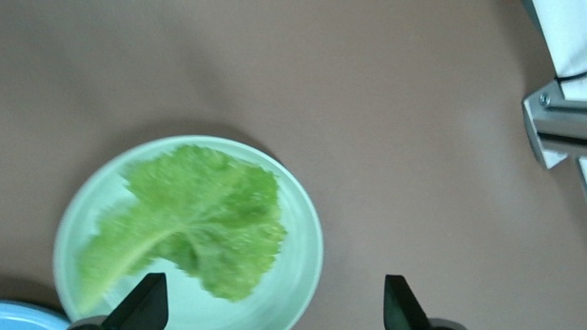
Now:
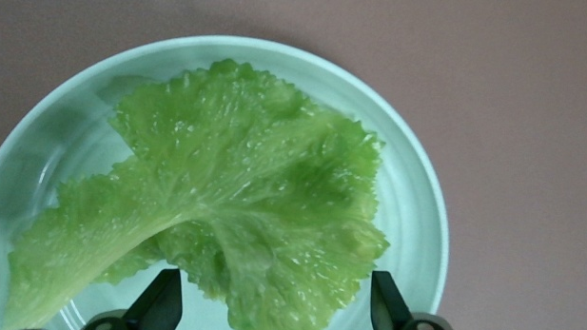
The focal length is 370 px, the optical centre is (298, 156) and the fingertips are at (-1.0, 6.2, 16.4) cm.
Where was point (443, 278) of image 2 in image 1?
[321, 247]
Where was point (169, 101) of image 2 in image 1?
[156, 170]
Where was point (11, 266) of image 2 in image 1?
[76, 269]
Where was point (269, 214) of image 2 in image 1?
[217, 224]
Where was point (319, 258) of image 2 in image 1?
[248, 245]
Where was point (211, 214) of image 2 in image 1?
[185, 228]
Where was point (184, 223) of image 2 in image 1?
[170, 235]
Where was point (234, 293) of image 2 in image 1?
[202, 268]
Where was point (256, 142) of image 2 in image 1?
[205, 186]
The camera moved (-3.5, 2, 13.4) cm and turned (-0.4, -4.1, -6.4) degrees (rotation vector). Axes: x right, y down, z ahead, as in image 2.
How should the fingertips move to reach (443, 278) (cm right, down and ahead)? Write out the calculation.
Same point in image 1: (321, 247)
Lens distortion: small
With the camera's turn undone = (321, 247) rotated by (0.4, 4.1, 6.4) degrees = (337, 248)
Parallax in x = 337 − 443 = -106 px
Pixels from centre = 337 − 298 = 39 px
Depth = (focal length × move right − pixels from centre × move ahead) / parallax = (370 × (-3.5) − 39 × 13.4) / (-106) = (-1295 − 522.6) / (-106) = -1817.6 / (-106) = 17.1 cm
Right of the camera = (x − centre x) × depth / focal length = (443 − 298) × 17.1 / 370 = 6.7 cm
Down from the camera = (y − centre y) × depth / focal length = (278 − 156) × 17.1 / 370 = 5.6 cm
From the fingertips = (right, down, depth) − fingertips = (6.7, 5.6, 17.1) − (-1.0, 6.2, 16.4) = (7.7, -0.6, 0.7) cm
Between the fingers? no
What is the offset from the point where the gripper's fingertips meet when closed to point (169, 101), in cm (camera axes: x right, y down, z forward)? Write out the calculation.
Same point in image 1: (156, 170)
Lens distortion: small
With the camera's turn undone = (156, 170) rotated by (0.4, 4.1, 6.4) degrees = (185, 153)
Parallax in y = 153 − 101 = 52 px
Pixels from centre = 153 − 156 = -3 px
Depth = (focal length × move down − pixels from centre × move ahead) / parallax = (370 × 2 − (-3) × 13.4) / 52 = (740 − (-40.2)) / 52 = 780.2 / 52 = 15.0 cm
Right of the camera = (x − centre x) × depth / focal length = (169 − 298) × 15.0 / 370 = -5.2 cm
Down from the camera = (y − centre y) × depth / focal length = (101 − 156) × 15.0 / 370 = -2.2 cm
From the fingertips = (right, down, depth) − fingertips = (-5.2, -2.2, 15.0) − (-1.0, 6.2, 16.4) = (-4.2, -8.4, -1.4) cm
Between the fingers? no
